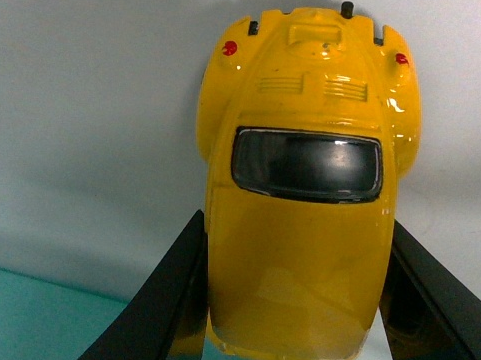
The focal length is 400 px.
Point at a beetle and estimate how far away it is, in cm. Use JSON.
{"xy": [302, 184], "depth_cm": 7.0}
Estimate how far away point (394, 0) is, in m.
0.089
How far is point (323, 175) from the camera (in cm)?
7.0
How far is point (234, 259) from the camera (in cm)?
7.4
